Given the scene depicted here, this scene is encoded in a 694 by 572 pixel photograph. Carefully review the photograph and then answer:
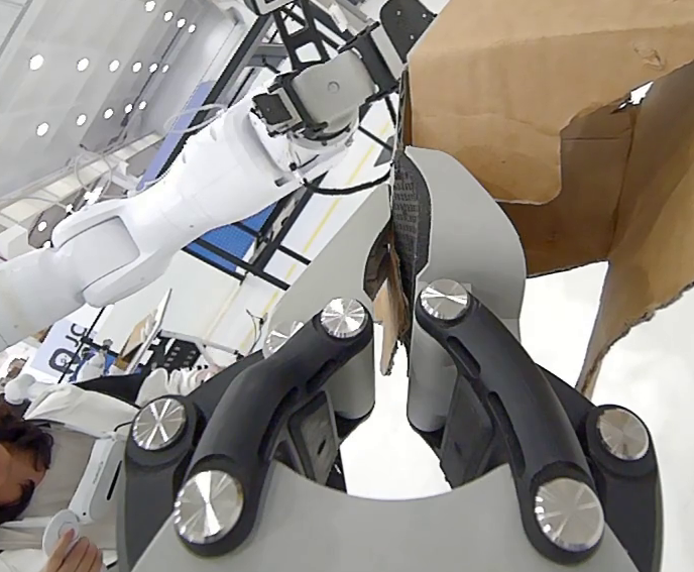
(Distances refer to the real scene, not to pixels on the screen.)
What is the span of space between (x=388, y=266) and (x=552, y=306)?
1.093 ft

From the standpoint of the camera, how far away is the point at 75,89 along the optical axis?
220.15 inches

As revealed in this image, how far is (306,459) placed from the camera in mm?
86

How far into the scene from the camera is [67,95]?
18.270ft

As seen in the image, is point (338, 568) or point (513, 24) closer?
point (338, 568)

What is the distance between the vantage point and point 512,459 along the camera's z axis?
0.223 ft

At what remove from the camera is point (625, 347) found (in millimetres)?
326

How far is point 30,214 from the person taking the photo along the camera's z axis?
5.711 meters

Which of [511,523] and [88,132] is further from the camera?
[88,132]

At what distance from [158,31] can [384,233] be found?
695.5 cm

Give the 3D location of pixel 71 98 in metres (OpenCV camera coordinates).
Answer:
(-3.272, -2.155, 5.641)

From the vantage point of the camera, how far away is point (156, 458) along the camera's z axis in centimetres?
7.8

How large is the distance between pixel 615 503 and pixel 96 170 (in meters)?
6.988

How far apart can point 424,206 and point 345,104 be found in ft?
0.856

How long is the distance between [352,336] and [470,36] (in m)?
0.077

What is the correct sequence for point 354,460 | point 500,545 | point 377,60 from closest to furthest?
point 500,545
point 377,60
point 354,460

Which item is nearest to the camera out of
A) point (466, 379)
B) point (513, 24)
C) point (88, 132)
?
point (466, 379)

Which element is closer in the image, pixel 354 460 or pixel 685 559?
pixel 685 559

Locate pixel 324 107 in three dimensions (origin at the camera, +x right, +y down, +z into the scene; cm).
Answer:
(-2.3, -12.5, 33.6)

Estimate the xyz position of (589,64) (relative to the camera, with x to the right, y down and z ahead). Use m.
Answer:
(0.053, -0.048, 0.095)

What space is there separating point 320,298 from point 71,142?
6931 mm

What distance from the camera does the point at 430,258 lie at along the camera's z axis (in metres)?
0.097

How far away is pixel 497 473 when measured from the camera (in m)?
0.068
